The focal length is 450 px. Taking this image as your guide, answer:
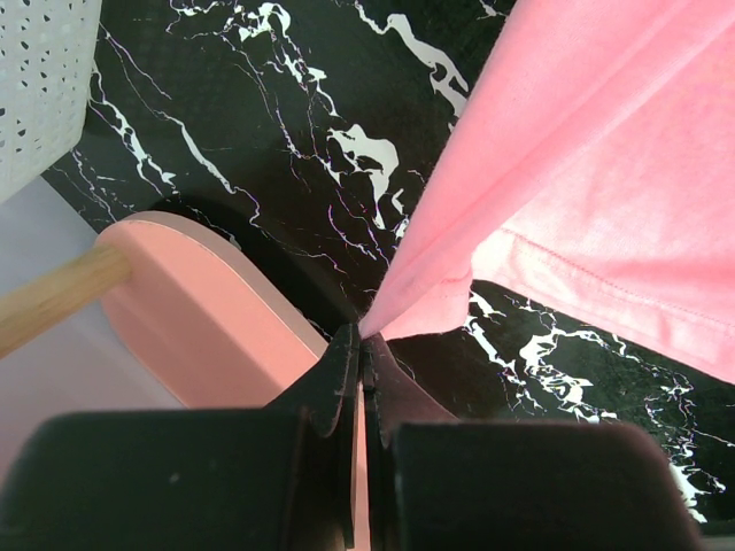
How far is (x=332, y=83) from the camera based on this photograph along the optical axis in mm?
215

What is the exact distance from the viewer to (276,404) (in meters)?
0.08

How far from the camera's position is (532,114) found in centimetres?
14.5

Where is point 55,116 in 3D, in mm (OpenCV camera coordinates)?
(-180, -94, 254)

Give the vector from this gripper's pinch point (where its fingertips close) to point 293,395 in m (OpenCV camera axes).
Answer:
(-0.013, 0.003, -0.063)

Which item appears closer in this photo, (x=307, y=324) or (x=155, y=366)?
(x=307, y=324)

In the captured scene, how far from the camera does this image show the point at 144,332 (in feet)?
1.15

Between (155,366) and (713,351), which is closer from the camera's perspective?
(713,351)

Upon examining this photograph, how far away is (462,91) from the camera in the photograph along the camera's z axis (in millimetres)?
193

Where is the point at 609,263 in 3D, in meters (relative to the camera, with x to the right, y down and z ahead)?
(0.110, -0.008, 0.205)

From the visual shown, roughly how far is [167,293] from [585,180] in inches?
10.55

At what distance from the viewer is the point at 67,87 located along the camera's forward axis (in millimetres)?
250

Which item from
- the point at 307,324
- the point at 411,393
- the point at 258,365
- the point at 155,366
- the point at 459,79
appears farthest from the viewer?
the point at 155,366

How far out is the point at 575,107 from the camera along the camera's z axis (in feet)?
0.48

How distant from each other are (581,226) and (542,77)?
8.4cm

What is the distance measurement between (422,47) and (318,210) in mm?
104

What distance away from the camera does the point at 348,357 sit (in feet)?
0.36

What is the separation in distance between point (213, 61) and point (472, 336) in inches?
8.19

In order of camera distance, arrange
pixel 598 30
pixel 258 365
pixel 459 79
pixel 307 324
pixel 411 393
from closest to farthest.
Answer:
pixel 411 393 → pixel 598 30 → pixel 459 79 → pixel 307 324 → pixel 258 365

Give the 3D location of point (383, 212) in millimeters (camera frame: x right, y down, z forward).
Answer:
(7, -36, 241)

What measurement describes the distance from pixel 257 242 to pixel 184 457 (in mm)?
269

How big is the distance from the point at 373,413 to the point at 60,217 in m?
0.39

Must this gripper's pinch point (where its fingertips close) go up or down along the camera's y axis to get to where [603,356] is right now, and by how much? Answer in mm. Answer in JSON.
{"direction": "down", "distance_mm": 21}

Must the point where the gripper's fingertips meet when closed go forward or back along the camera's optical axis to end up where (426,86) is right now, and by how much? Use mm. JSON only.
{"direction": "forward", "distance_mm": 49}

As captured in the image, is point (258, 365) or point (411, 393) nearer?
point (411, 393)

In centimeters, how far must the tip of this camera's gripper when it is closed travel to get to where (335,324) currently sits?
15.4

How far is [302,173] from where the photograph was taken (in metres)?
0.25
